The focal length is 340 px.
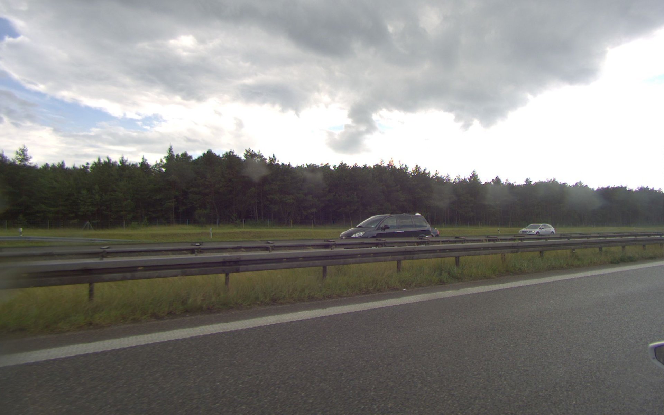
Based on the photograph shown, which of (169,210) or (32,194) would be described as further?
(169,210)

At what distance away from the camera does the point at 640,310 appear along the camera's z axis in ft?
18.1

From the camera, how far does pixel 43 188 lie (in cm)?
4257

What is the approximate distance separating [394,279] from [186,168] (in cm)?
5480

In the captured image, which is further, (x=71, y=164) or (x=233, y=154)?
(x=233, y=154)

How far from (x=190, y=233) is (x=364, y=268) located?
3200cm

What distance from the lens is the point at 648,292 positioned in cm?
679

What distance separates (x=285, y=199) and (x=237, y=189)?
54.2 feet

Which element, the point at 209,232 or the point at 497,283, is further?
the point at 209,232

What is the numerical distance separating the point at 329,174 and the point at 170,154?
2508 cm

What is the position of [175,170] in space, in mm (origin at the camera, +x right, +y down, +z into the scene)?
(-24991, -6017, 53570)

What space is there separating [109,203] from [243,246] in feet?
147

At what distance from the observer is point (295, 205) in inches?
2126

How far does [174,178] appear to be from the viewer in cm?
5252

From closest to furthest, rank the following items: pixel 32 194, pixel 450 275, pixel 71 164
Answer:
1. pixel 450 275
2. pixel 32 194
3. pixel 71 164

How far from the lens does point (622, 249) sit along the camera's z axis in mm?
12916

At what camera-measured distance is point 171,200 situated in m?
49.5

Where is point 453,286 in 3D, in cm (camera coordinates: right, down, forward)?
(259, 160, 740)

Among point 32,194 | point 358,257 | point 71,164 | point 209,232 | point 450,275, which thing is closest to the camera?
point 358,257

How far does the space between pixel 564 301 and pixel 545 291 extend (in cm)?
82

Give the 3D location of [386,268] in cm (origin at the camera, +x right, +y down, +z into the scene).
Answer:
(112, 122, 737)

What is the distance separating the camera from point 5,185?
4146 cm

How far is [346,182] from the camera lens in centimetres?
6327
